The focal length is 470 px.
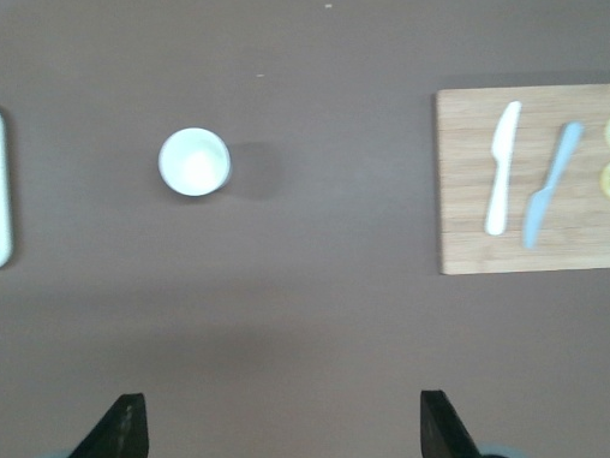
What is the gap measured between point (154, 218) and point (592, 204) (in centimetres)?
57.5

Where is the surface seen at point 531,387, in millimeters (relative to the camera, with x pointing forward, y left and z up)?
(614, -304, -213)

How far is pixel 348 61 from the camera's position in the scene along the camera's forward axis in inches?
23.82

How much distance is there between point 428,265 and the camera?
612mm

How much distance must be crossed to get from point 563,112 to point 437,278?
26.9 centimetres

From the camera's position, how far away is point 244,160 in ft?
2.005

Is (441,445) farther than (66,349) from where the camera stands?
No

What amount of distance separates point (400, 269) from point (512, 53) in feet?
1.050

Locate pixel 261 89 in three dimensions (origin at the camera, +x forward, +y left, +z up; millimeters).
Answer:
(608, 57, 182)

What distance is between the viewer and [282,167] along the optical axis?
0.611 metres

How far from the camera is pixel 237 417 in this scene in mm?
621

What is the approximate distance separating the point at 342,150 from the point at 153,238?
0.275 m

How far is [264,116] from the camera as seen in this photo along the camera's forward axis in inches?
23.97

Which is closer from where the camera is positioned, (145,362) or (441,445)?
(441,445)

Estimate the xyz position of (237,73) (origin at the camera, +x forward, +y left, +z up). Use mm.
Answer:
(608, 88, 202)

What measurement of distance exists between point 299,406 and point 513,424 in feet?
0.949

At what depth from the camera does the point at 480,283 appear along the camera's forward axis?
2.005ft

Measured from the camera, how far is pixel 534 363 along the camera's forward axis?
0.613 meters

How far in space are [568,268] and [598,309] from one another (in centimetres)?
7.3

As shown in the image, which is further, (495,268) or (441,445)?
(495,268)

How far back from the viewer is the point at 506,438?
2.024 feet
